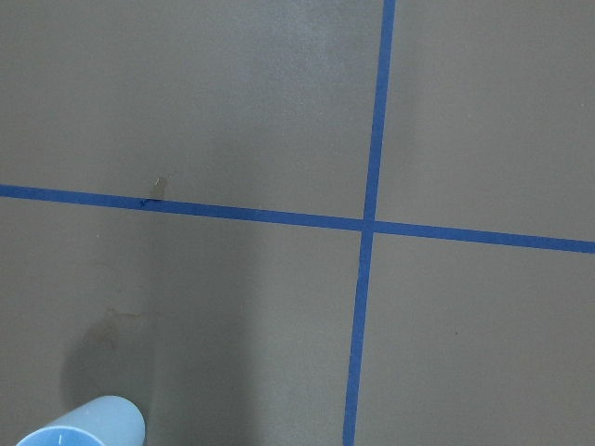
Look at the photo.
Q: Camera distance of pixel column 355, row 120 in meters? Just the number.
A: 0.367
Q: depth from camera for pixel column 271, row 55
Answer in meters. Just the number.
A: 0.367
Q: Looking at this photo, what's the depth of pixel column 423, row 164 in meters? Just the number.
A: 0.368
